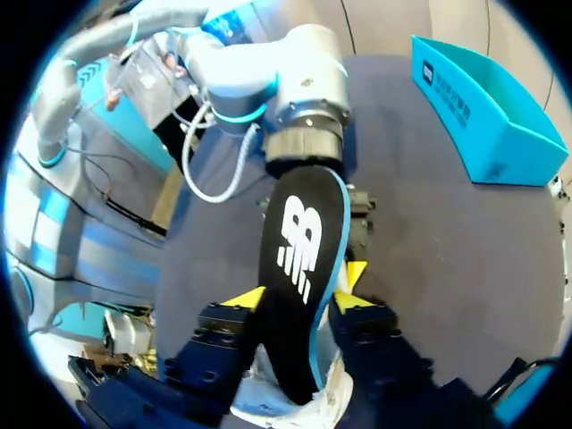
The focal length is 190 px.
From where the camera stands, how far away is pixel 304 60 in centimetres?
17.4

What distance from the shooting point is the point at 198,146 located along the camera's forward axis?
481mm

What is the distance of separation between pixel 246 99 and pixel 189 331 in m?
0.406

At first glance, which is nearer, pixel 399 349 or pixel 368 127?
pixel 399 349

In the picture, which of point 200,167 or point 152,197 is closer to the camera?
point 200,167

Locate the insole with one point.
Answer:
(298, 269)

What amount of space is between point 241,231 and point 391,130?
331 mm

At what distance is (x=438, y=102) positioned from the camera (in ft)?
0.834

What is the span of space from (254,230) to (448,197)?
1.039ft

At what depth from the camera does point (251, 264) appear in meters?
0.280

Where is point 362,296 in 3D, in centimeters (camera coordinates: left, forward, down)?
(-8.1, 21.5, 9.7)

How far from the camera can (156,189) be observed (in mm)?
1858

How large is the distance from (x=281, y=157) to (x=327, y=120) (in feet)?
0.278

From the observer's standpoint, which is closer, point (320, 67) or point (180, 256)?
point (320, 67)

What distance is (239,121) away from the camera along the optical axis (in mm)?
265

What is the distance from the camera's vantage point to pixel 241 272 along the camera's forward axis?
281 millimetres

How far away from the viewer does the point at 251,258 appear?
284 millimetres

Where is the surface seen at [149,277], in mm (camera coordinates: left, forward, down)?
(561, 522, 217)
